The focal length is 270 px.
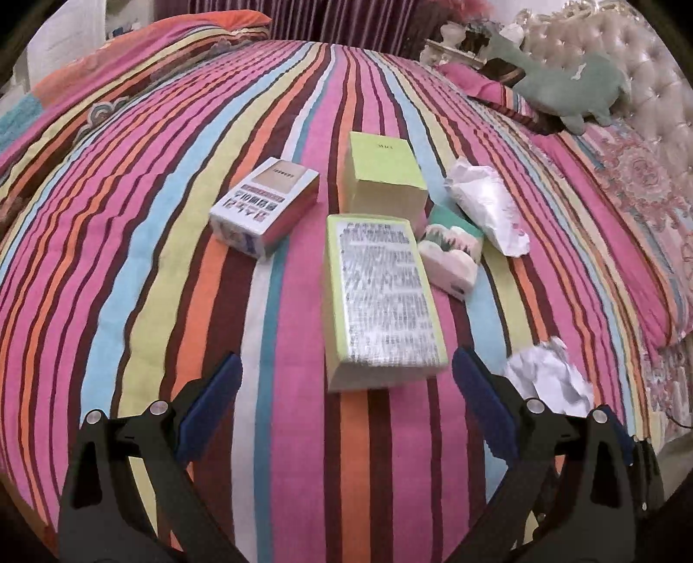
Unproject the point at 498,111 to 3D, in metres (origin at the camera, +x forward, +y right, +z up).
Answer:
(0.626, 0.493, 0.555)

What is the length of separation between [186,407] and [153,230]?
0.555ft

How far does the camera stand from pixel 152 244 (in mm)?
166

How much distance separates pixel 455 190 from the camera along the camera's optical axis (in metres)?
0.220

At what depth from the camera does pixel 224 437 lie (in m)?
0.114

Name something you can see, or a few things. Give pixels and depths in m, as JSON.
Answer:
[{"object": "striped quilt", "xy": [130, 260], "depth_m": 0.155}, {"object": "long green box", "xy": [381, 299], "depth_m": 0.113}, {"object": "white plastic wrapper", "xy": [489, 208], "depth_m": 0.198}, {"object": "taller green box", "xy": [386, 176], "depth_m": 0.173}, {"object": "small tissue pack", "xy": [452, 251], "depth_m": 0.180}]

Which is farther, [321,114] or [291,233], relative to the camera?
[321,114]

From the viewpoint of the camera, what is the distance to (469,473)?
0.396ft

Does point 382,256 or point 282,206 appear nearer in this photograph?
point 382,256

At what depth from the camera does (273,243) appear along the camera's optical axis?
175 millimetres

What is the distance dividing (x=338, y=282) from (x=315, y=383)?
2.50 inches

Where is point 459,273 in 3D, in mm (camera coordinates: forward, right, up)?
(174, 79, 6)

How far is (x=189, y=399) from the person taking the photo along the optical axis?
7.1cm

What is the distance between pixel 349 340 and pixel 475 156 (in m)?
0.382

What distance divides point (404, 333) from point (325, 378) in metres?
0.061

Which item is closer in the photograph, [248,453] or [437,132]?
[248,453]

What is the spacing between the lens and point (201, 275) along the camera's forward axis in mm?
162

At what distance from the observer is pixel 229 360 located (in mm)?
96
